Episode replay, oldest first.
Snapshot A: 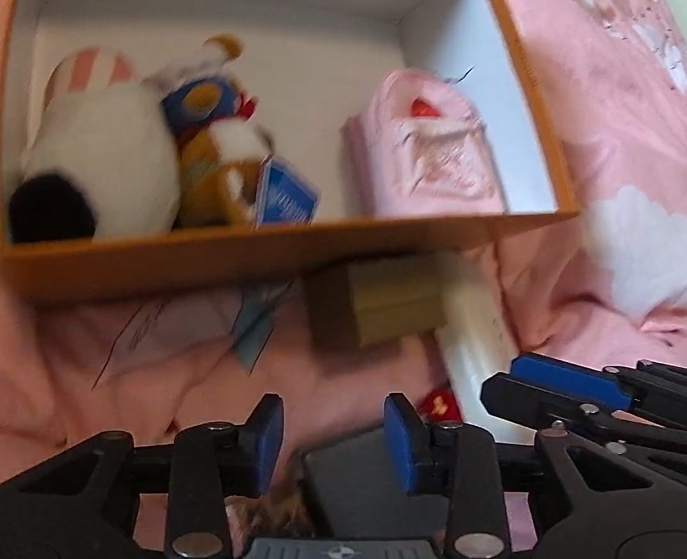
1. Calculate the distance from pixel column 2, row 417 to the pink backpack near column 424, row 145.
roughly 271 mm
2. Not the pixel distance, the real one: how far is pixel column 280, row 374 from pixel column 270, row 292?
It's about 47 mm.
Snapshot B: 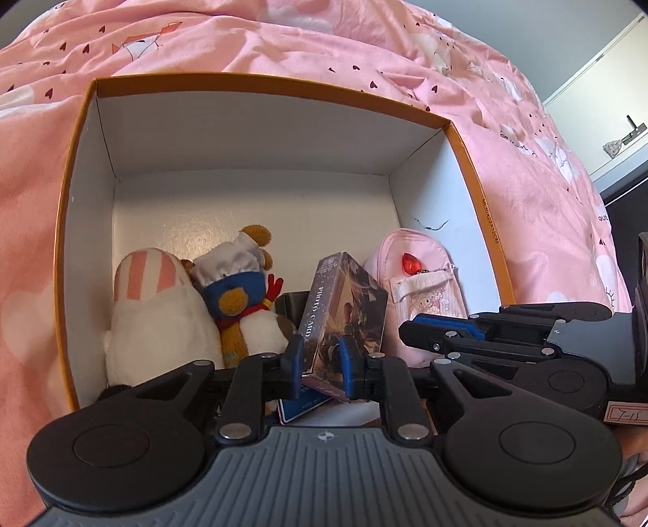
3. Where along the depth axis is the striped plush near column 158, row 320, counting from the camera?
Approximately 141 mm.
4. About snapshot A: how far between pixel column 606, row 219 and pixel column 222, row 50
Around 294 mm, point to point.
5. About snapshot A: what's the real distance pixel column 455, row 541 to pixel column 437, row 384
About 248 mm, straight-line.
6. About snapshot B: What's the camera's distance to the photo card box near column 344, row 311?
About 184 mm from the camera.
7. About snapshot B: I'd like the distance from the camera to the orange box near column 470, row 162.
Roughly 237 mm.
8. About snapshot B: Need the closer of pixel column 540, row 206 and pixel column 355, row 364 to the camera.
pixel column 355, row 364
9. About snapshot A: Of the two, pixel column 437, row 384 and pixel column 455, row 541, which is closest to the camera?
Pixel column 455, row 541 is the nearer one.
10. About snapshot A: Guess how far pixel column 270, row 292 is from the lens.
It's 274 mm away.
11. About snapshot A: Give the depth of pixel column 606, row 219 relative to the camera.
Roughly 328 mm.
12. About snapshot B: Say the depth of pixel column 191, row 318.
Looks like 154 mm.
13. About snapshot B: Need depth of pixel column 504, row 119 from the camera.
It's about 580 mm away.
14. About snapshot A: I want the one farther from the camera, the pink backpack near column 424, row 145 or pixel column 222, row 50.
The pink backpack near column 424, row 145, it's more distant.
